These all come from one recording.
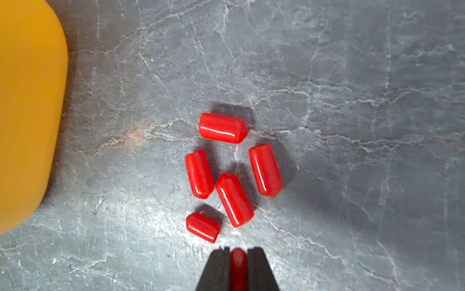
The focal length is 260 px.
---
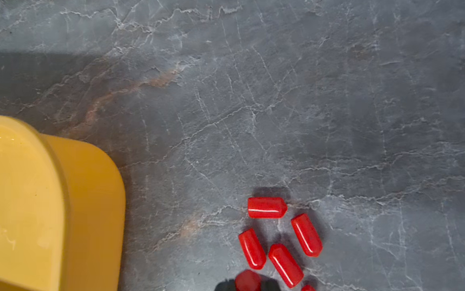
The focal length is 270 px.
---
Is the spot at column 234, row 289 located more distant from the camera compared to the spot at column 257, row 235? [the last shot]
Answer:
No
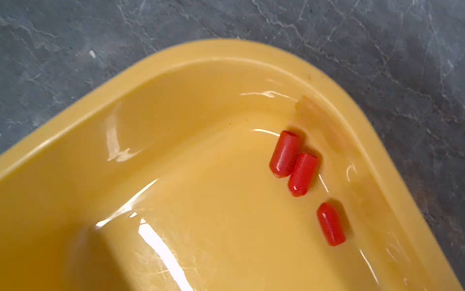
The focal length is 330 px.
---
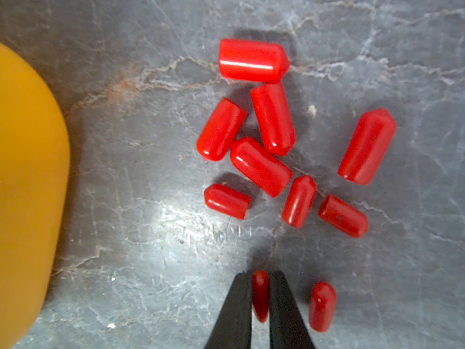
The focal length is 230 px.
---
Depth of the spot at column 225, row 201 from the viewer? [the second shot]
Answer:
It's 178 millimetres away.
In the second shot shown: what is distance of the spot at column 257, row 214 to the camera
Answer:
It's about 162 millimetres away.
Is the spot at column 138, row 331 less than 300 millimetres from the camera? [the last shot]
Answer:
Yes
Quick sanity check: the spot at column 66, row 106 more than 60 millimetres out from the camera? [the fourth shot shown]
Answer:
Yes
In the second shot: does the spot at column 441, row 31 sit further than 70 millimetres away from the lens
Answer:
Yes
